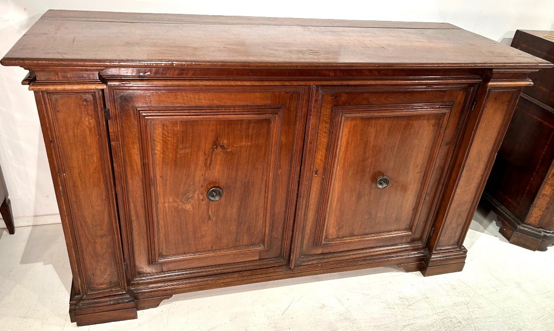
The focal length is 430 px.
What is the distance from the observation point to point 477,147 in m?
1.67

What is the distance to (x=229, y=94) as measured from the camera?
132 cm

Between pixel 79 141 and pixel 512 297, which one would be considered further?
pixel 512 297

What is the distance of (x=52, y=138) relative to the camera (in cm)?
124

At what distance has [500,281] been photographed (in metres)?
1.96

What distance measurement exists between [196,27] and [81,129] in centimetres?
56

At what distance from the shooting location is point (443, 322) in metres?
1.73

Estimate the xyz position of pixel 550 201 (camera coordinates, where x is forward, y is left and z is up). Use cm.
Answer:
(204, -131, -17)

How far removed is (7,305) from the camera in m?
1.65

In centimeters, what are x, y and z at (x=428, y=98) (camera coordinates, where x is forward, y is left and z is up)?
(152, -54, 24)

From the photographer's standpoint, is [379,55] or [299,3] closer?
[379,55]

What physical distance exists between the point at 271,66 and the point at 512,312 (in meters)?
1.47

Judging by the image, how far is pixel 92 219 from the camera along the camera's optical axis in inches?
55.8

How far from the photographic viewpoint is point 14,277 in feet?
5.82

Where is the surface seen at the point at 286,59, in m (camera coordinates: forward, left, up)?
(1.27, -0.03, 0.32)

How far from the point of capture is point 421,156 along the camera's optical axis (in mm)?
1650

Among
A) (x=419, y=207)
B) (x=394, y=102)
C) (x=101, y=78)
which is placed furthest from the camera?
(x=419, y=207)

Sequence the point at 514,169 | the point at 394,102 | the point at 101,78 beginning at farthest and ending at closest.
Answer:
1. the point at 514,169
2. the point at 394,102
3. the point at 101,78

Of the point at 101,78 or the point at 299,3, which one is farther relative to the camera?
the point at 299,3

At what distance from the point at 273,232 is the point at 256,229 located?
7 centimetres

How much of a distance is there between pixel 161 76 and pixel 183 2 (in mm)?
642

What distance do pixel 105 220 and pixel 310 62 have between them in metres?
0.85

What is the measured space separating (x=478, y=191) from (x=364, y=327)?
2.43 ft
